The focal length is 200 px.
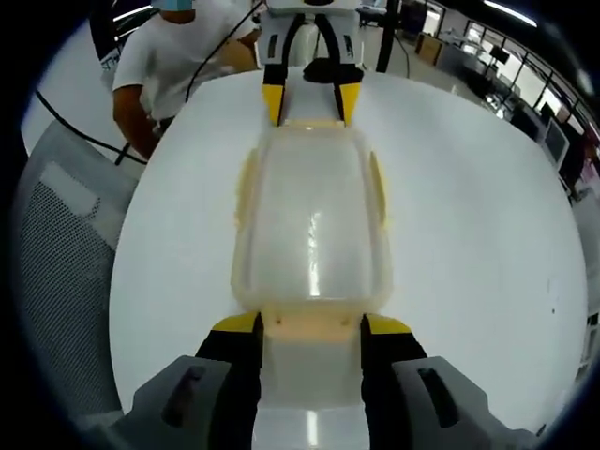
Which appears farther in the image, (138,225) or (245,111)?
(245,111)

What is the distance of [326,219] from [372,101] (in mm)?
209

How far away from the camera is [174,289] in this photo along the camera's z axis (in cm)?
12.9

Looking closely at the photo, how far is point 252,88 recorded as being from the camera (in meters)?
0.253

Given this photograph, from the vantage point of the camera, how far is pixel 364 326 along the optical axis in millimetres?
96

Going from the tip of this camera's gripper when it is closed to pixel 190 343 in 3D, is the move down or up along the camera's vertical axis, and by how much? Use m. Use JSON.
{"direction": "down", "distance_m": 0.031}

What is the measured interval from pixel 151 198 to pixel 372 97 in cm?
32.0

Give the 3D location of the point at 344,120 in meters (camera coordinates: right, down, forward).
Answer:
(0.039, -0.114, 0.186)

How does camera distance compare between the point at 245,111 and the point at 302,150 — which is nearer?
the point at 302,150

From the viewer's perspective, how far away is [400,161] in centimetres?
18.1

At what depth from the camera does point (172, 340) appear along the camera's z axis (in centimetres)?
11.1

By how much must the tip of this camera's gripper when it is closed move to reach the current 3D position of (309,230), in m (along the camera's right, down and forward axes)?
(-0.010, -0.054, 0.019)

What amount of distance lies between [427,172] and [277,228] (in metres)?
0.163

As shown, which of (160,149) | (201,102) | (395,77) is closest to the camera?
(160,149)

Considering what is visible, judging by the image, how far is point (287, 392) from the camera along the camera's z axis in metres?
0.100

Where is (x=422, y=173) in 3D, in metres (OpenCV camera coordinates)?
(0.118, -0.056, 0.176)

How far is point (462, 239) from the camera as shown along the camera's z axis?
0.477ft

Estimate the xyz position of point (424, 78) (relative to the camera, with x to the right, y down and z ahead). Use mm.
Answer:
(1817, -2342, 2025)

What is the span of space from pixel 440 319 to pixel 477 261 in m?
0.073

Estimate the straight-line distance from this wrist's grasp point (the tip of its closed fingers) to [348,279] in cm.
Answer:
2.6

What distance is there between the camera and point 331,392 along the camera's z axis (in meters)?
0.100

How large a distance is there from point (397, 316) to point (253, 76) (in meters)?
0.413

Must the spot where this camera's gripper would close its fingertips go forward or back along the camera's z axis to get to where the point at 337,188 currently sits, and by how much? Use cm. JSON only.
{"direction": "forward", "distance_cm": 3.5}

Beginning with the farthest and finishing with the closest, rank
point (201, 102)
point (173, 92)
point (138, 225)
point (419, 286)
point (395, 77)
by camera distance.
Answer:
1. point (173, 92)
2. point (395, 77)
3. point (201, 102)
4. point (138, 225)
5. point (419, 286)

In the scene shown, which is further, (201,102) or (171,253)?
(201,102)

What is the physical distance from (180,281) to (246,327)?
0.084 metres

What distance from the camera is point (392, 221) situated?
0.500 feet
